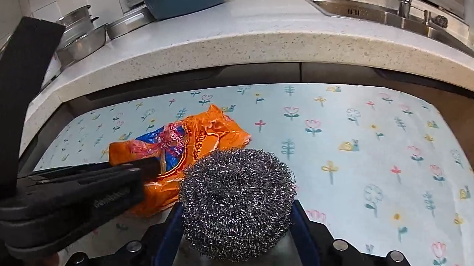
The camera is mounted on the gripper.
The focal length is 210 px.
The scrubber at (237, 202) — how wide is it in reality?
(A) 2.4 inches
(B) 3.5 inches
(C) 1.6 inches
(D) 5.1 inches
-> A
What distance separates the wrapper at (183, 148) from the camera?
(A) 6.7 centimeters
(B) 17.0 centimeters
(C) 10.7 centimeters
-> B
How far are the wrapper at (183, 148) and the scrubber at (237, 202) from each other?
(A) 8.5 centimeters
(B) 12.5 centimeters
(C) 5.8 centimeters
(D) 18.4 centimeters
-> A
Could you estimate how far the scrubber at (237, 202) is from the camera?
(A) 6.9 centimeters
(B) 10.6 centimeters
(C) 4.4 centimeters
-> B
